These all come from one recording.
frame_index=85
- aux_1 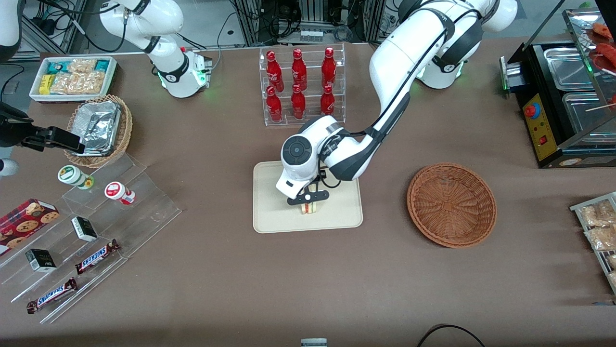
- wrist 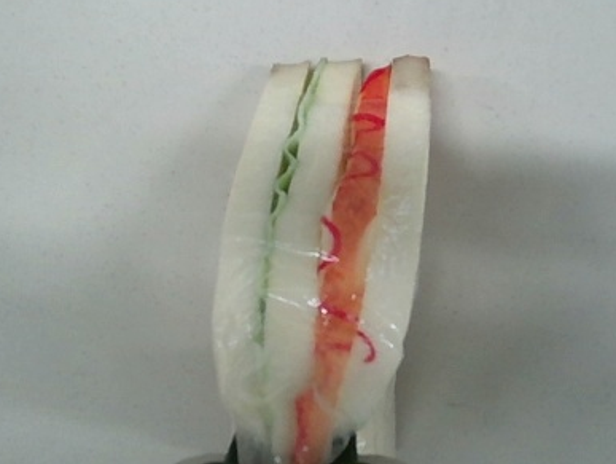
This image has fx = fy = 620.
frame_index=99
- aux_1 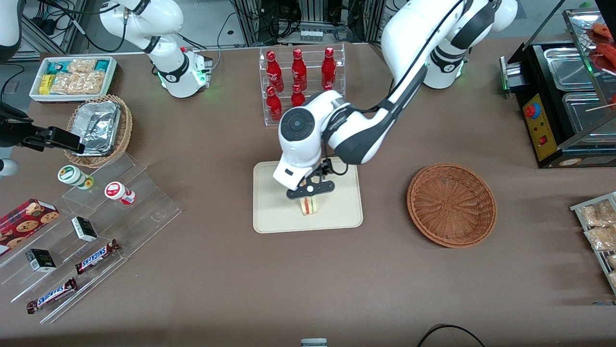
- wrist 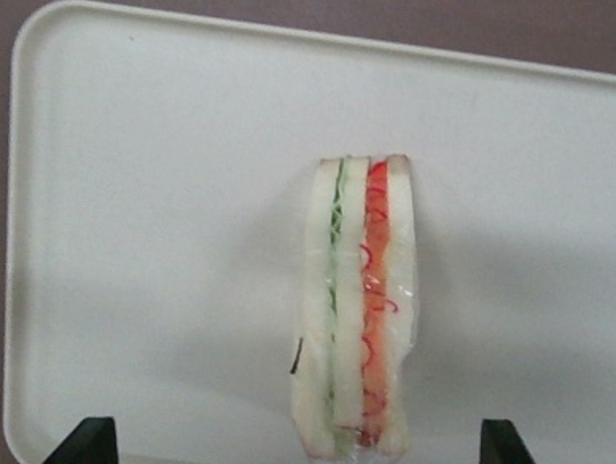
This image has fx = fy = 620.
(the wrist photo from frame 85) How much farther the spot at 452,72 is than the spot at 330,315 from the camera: 61 mm.
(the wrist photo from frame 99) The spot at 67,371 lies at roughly 359 mm from the camera.
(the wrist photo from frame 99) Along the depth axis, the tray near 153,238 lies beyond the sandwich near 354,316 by 53 mm.
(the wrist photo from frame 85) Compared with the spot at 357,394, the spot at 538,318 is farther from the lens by 81 mm.
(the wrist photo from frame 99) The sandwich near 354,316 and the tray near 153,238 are 122 mm apart.
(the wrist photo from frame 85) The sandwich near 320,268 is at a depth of 130 mm.
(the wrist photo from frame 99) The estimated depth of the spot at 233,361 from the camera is 348 mm.
